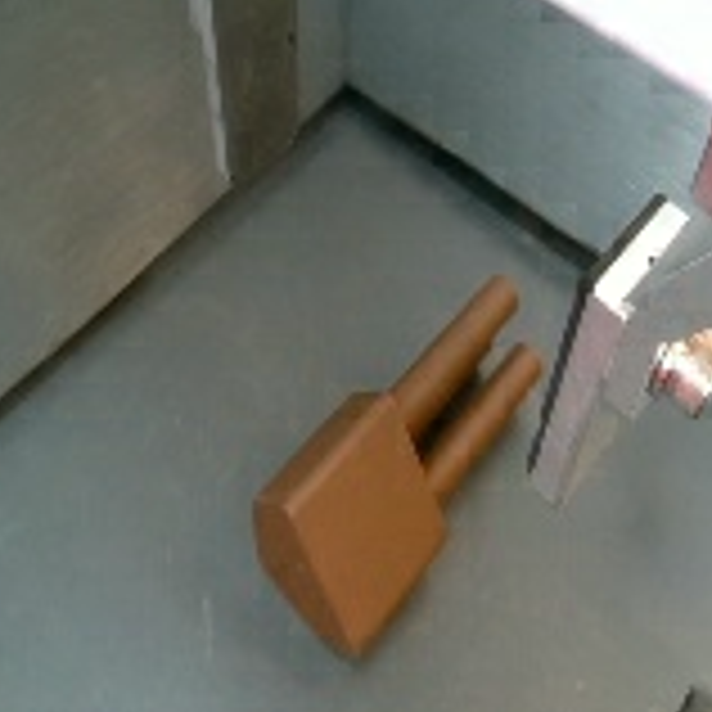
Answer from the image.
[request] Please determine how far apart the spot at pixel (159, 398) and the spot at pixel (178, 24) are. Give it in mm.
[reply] 109
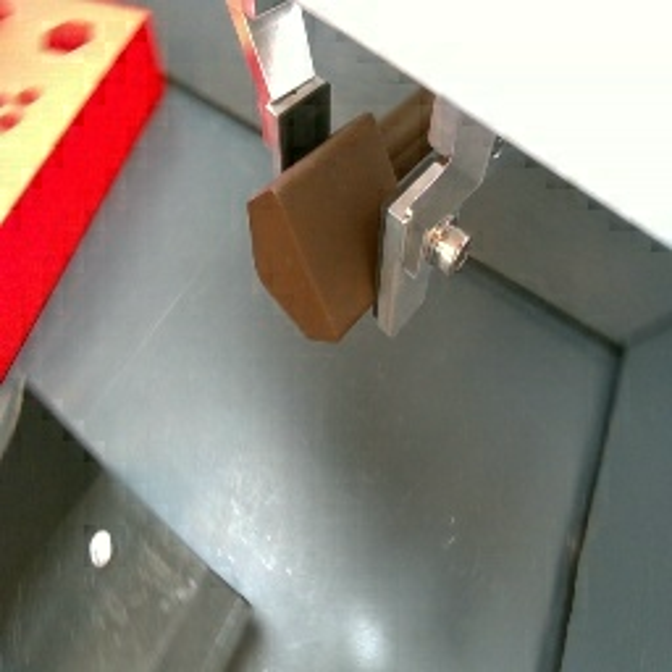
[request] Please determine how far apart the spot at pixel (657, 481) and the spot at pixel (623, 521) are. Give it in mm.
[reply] 21
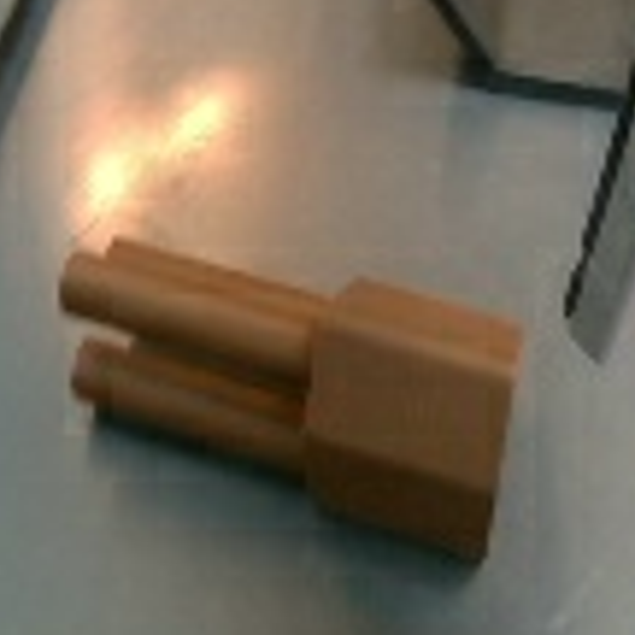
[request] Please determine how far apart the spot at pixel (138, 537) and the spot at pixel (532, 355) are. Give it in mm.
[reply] 100
